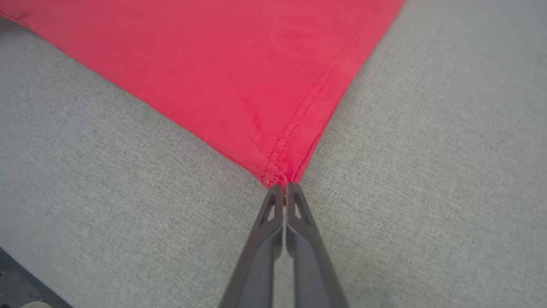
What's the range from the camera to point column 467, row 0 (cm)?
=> around 19.9 cm
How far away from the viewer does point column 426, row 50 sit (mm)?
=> around 174 mm
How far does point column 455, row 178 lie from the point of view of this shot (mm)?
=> around 142 mm
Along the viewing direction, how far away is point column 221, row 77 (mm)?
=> around 160 mm
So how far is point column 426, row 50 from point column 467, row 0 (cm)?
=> around 8.6 cm
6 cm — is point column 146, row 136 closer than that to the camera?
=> no
